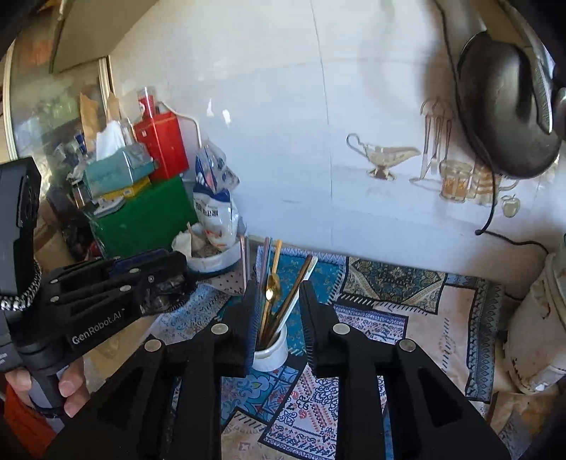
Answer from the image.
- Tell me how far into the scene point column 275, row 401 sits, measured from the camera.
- 291 millimeters
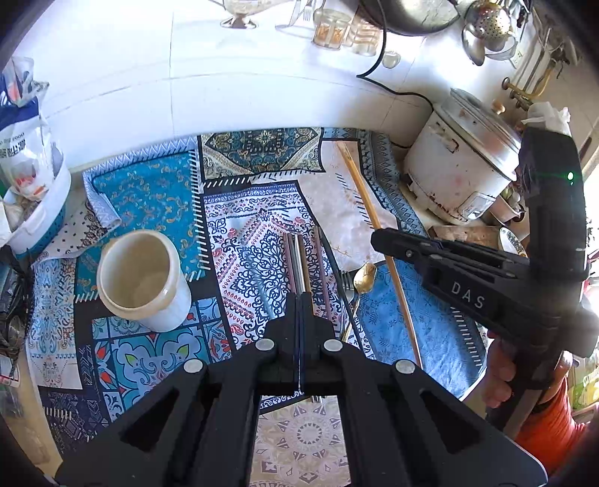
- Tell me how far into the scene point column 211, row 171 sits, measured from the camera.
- 383 millimeters
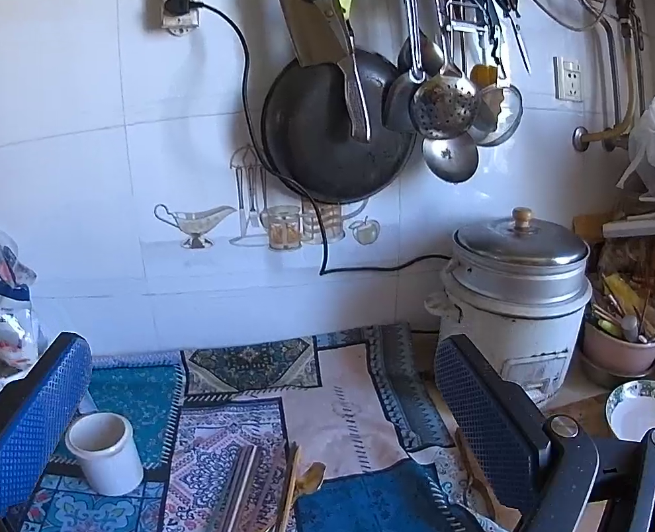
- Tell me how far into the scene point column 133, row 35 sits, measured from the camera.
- 509 millimeters
